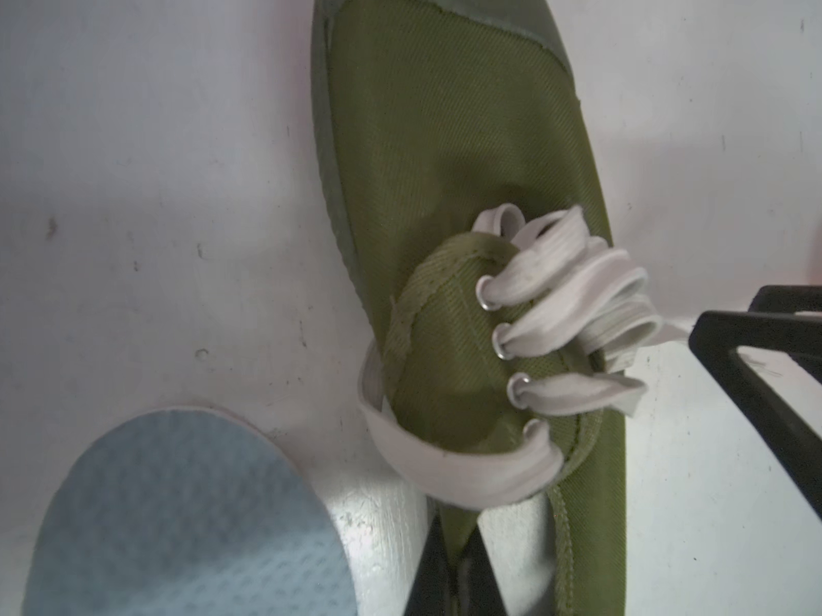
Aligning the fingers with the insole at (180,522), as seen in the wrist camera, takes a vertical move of 1.3 cm down.
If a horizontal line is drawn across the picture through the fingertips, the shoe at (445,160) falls above it.
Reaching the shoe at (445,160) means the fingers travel 0.6 cm to the right, 8.2 cm up and 5.2 cm forward.
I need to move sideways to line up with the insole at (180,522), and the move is 7.7 cm to the left.
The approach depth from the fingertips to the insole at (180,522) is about 0.8 cm.
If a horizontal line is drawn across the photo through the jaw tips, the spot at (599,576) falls below it.
